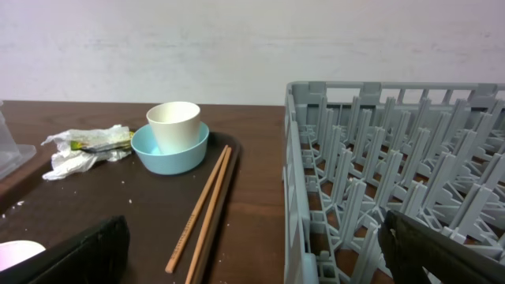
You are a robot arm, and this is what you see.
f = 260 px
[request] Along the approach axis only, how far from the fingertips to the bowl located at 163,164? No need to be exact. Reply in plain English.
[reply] Counting only the direction the gripper points, the bowl located at 163,164 is ahead of the jaw tips by 25 centimetres.
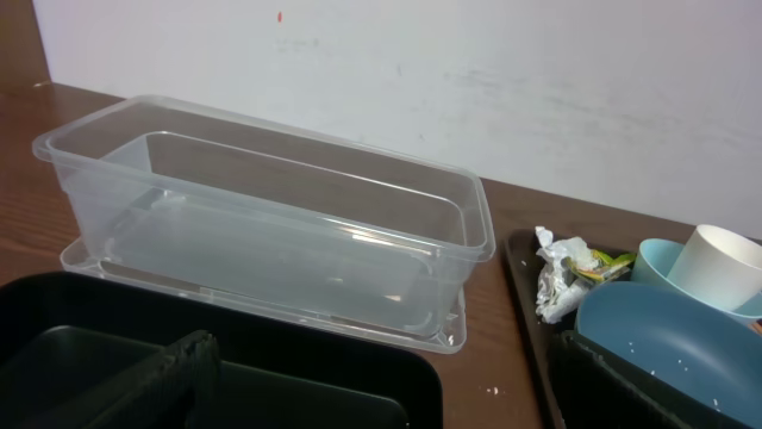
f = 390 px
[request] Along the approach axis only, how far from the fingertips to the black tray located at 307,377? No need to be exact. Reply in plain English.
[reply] Counting only the direction the gripper points, the black tray located at 307,377 is ahead of the jaw tips by 11 centimetres.
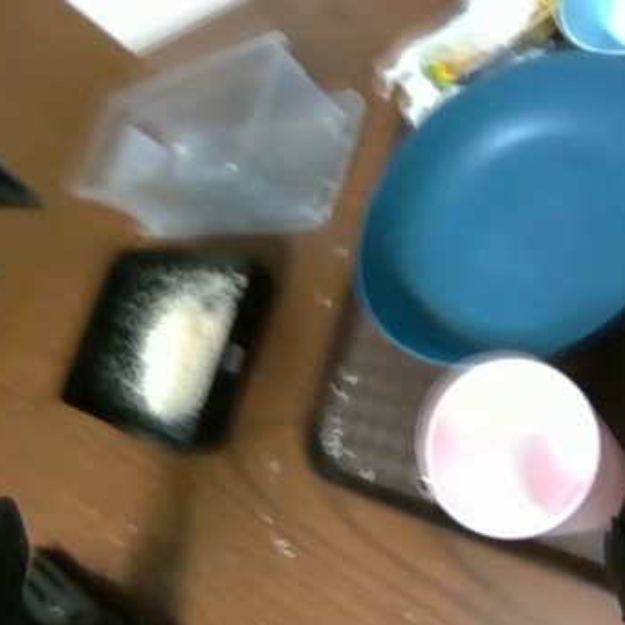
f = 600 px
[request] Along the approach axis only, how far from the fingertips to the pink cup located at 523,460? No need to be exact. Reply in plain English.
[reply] Counting only the direction the gripper points, the pink cup located at 523,460 is ahead of the jaw tips by 17 centimetres.
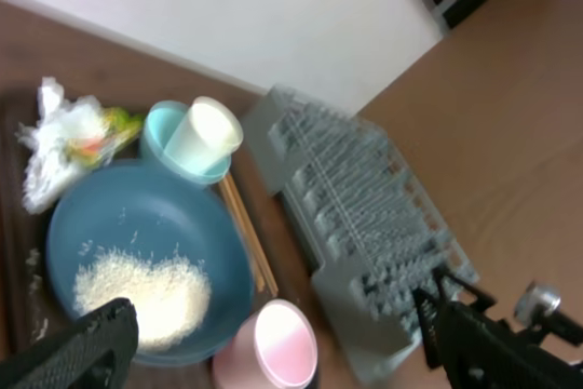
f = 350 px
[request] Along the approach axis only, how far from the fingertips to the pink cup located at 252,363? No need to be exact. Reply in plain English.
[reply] Counting only the direction the gripper points, the pink cup located at 252,363 is ahead of the jaw tips by 13 centimetres.
